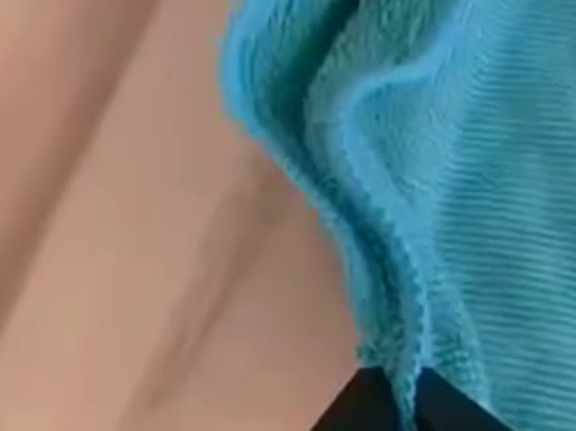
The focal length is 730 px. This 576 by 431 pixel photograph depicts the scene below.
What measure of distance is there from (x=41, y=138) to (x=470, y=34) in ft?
0.349

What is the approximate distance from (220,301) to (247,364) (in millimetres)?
16

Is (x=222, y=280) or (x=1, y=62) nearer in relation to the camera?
(x=222, y=280)

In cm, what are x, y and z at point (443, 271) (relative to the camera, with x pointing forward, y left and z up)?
(14.0, -3.0, -1.1)

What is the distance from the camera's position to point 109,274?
17.0cm

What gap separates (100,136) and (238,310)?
5.8cm

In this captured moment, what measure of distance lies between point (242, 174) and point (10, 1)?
8.8cm

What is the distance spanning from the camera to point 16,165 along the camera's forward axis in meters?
0.186

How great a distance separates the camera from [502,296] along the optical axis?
13.7 cm

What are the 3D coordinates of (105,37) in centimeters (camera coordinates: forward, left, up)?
(19.5, 4.7, 4.5)

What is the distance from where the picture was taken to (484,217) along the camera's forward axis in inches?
5.67

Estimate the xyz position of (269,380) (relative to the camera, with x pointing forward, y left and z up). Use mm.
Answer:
(153, 4, -35)

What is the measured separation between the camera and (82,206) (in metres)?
0.178

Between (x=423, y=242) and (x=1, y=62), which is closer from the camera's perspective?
(x=423, y=242)

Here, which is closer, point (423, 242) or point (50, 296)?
point (423, 242)

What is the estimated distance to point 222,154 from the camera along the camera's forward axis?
17.5 cm

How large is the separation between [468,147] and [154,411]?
0.086 metres

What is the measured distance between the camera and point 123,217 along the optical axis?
0.174 meters

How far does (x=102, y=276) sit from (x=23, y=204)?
0.030 meters

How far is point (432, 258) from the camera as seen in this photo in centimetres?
14.0

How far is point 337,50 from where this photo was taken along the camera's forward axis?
153 mm
